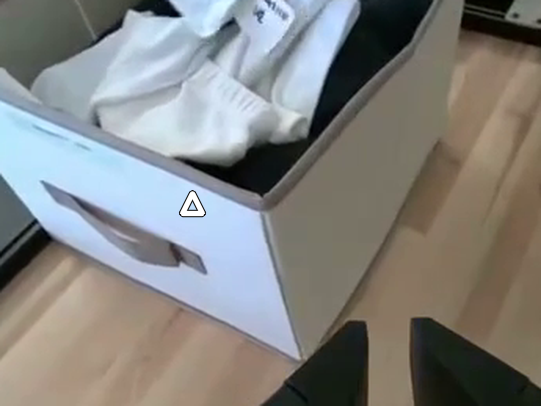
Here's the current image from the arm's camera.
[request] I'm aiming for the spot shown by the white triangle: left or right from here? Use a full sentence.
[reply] Relative to the end effector, the spot shown by the white triangle falls on the left.
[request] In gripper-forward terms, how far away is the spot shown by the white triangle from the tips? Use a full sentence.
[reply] In the gripper's forward direction, the gap from the tips to the spot shown by the white triangle measures 0.166 metres.
